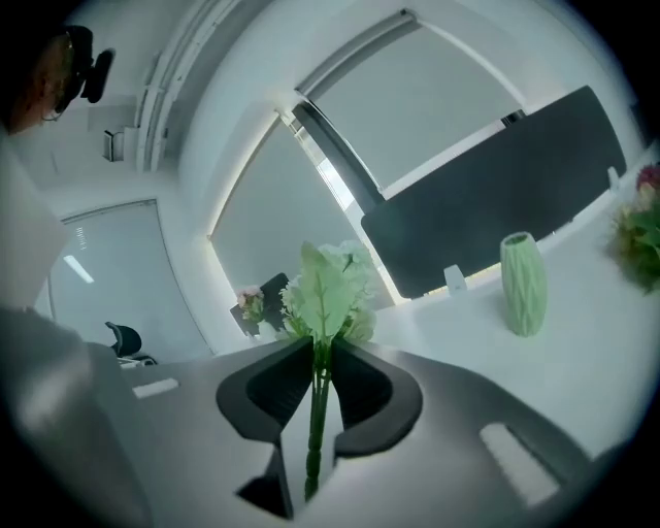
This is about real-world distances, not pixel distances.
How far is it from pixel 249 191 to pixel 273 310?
27.00 inches

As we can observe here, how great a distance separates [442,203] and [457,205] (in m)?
0.029

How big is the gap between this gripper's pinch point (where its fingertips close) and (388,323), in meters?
0.294

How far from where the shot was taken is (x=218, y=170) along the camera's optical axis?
0.736 m

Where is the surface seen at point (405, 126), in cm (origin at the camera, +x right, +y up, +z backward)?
(27.5, 47.5, -41.4)

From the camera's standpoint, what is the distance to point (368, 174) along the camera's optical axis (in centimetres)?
58.4

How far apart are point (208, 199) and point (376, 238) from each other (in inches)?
45.33

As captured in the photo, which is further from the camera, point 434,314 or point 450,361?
point 434,314

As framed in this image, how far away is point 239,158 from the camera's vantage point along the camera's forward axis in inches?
29.14

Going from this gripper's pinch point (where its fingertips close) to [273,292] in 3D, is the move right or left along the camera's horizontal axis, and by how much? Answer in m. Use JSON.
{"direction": "left", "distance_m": 0.217}

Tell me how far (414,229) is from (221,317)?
1.450 meters

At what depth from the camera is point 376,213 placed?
1.072 ft

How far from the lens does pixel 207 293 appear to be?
3.653ft

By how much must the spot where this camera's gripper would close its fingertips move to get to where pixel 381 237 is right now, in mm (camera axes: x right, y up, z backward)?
(127, 105, -231)

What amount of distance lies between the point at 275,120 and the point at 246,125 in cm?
14.8

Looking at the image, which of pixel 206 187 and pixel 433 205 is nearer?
pixel 433 205

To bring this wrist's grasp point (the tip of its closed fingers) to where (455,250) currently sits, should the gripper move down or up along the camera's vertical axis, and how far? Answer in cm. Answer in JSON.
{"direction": "up", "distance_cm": 7.5}

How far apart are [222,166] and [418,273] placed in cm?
108.3

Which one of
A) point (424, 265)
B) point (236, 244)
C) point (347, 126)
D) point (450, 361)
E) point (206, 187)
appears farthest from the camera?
point (236, 244)

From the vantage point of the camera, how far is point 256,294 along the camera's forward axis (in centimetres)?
60.0

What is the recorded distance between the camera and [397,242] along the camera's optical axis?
32.3 cm

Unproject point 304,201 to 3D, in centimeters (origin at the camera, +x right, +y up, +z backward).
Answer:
(-9.9, 25.5, -64.4)

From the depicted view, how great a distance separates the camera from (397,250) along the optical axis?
0.328 metres

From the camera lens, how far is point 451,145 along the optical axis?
1.200 ft

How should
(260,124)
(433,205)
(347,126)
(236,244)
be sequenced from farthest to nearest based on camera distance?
(236,244), (260,124), (347,126), (433,205)

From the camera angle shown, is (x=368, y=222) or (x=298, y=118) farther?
(x=298, y=118)

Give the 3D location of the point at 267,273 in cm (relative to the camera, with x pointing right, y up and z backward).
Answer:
(-36.6, -8.0, -91.0)
